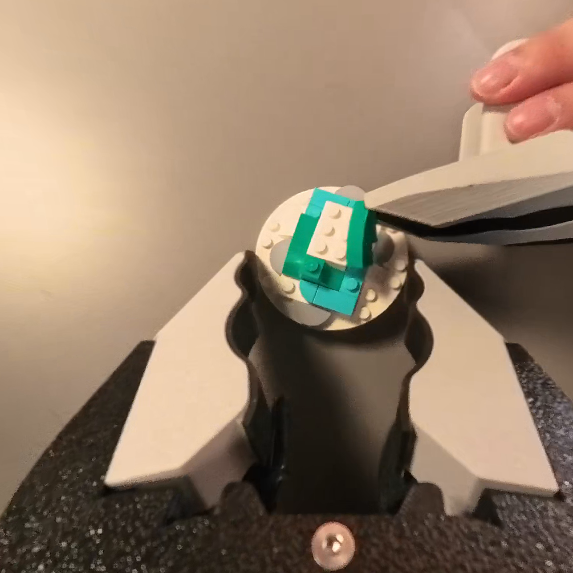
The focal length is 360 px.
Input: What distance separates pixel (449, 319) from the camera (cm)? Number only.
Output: 9.4
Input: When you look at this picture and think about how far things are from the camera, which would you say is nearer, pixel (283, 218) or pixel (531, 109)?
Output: pixel (531, 109)
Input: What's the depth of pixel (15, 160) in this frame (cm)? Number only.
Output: 16.0
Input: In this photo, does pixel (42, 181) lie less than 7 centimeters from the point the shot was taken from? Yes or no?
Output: No
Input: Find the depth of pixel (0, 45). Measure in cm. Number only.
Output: 17.3
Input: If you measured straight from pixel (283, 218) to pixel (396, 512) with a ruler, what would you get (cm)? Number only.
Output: 12.7
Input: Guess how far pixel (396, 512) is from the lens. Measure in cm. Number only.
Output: 13.4
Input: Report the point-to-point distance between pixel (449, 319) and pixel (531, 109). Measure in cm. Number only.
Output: 6.7
